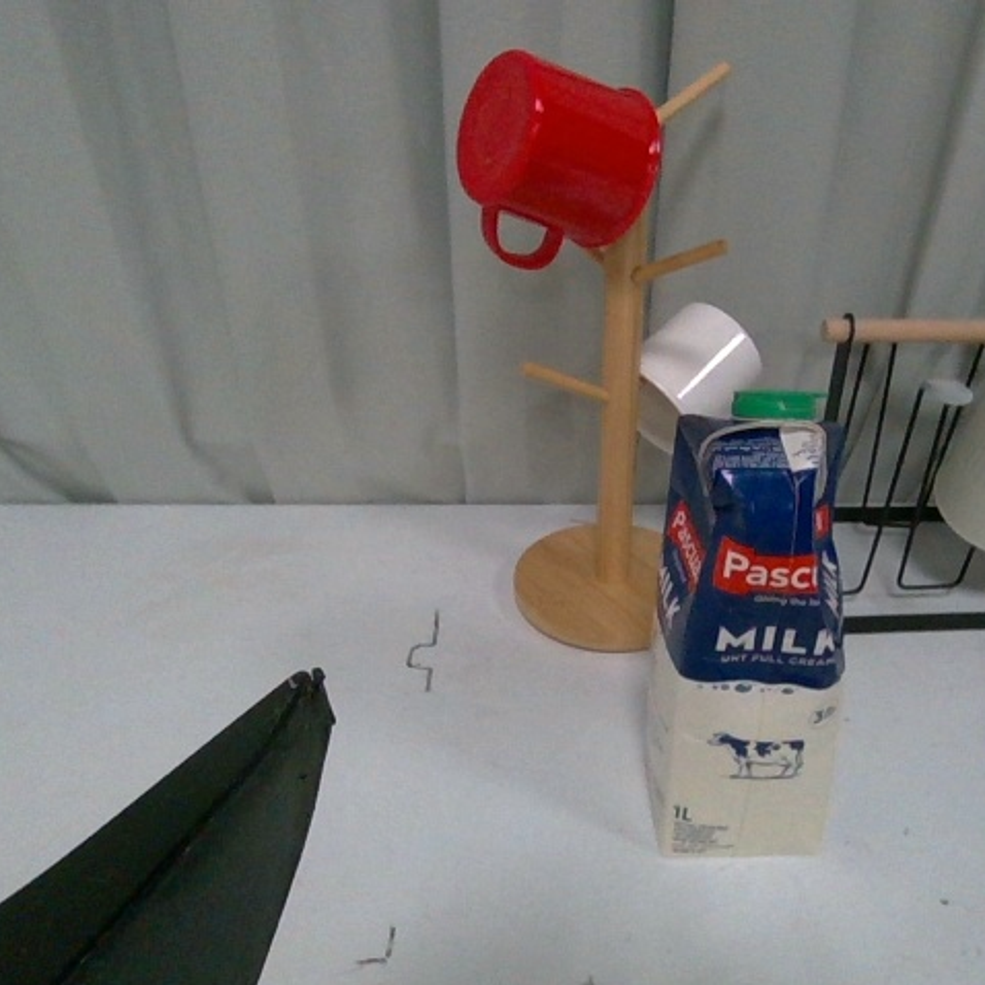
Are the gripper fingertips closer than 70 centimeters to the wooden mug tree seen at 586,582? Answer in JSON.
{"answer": true}
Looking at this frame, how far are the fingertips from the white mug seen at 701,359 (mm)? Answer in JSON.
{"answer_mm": 380}
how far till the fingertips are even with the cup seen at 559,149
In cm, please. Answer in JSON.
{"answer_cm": 29.0}
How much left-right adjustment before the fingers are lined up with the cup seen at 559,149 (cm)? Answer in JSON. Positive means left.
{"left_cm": 1.5}
